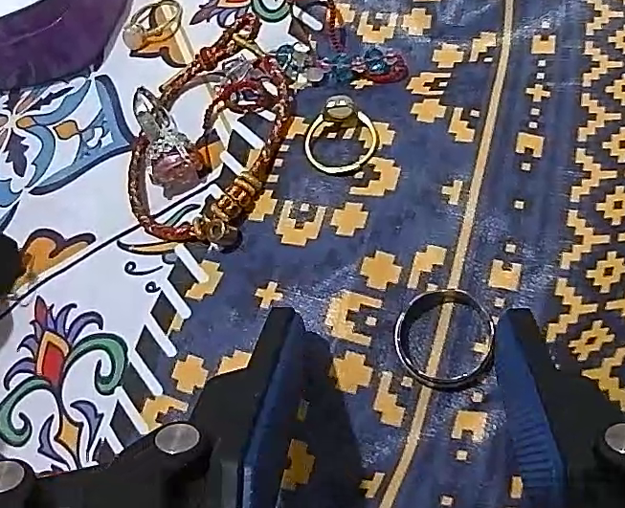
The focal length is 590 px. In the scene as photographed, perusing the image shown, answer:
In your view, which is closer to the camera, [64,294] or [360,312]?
[360,312]

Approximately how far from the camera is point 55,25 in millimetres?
184

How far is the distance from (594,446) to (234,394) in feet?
0.18

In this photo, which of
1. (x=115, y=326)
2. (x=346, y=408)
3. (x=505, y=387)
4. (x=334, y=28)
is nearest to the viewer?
(x=505, y=387)

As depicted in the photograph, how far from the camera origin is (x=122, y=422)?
0.447 ft

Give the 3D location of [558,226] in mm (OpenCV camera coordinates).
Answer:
(57, -6, 129)

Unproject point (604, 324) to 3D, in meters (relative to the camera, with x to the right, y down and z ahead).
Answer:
(0.056, 0.015, 0.105)

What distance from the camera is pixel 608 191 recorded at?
4.93 inches

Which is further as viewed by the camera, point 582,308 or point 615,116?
point 615,116

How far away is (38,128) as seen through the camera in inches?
7.47

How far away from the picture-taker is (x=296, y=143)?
158 millimetres

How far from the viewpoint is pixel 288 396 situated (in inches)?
3.86

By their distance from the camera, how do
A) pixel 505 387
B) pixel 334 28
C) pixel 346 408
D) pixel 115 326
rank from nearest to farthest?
pixel 505 387
pixel 346 408
pixel 115 326
pixel 334 28

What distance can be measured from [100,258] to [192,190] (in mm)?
33

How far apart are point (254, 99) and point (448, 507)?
0.12 metres

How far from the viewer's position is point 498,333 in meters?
0.11

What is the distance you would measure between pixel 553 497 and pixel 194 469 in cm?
4.8

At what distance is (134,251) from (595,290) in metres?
0.12

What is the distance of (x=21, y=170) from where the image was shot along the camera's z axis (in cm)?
18.5

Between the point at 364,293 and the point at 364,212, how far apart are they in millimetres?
21

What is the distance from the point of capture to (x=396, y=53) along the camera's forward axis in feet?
0.55

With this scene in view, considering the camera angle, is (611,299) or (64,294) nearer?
(611,299)

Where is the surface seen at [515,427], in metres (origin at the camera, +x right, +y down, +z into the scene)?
(0.034, 0.030, 0.094)
